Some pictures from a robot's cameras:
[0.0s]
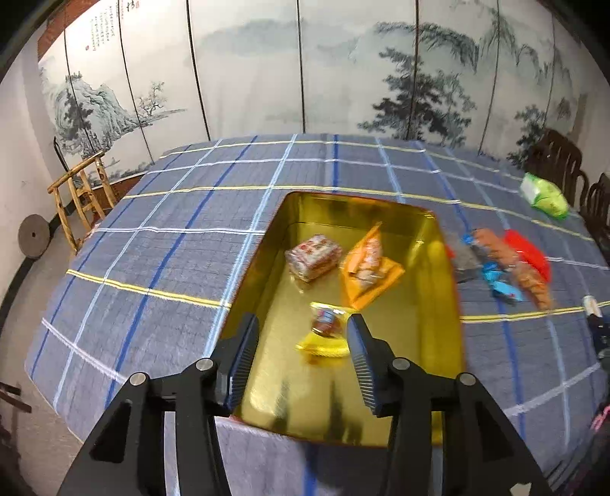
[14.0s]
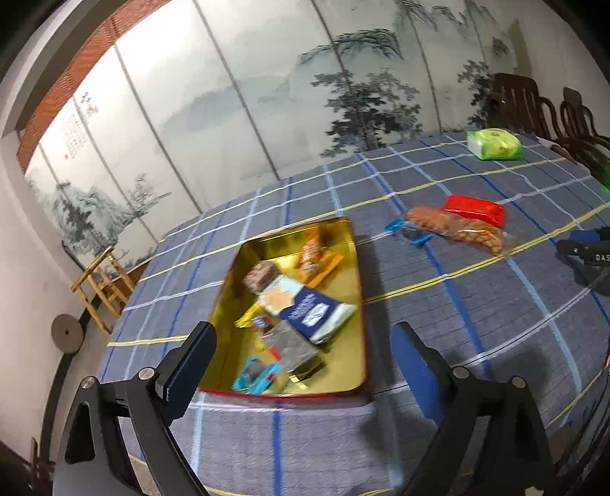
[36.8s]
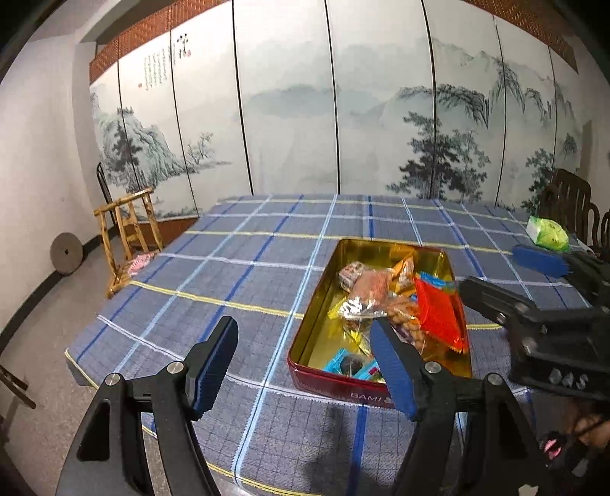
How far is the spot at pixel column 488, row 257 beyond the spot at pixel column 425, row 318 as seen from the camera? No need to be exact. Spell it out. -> sixteen centimetres
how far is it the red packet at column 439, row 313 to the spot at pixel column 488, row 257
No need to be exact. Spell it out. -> twenty-nine centimetres
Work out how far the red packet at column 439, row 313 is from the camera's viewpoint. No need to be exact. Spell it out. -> twenty-two centimetres
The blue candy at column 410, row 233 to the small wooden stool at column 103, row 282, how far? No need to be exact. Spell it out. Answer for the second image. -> one hundred forty-nine centimetres
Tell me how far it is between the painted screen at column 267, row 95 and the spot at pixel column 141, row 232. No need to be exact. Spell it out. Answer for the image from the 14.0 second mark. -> one hundred twenty-one centimetres
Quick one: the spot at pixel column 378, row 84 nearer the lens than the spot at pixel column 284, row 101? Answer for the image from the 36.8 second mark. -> yes
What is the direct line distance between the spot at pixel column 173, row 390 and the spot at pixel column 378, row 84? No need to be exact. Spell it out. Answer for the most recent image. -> one hundred twenty-three centimetres
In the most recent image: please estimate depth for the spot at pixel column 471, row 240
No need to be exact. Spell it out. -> forty-three centimetres
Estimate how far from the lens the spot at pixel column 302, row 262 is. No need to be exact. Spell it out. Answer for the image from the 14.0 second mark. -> thirty-one centimetres
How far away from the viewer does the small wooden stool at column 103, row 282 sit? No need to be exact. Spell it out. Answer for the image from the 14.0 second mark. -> ninety-nine centimetres
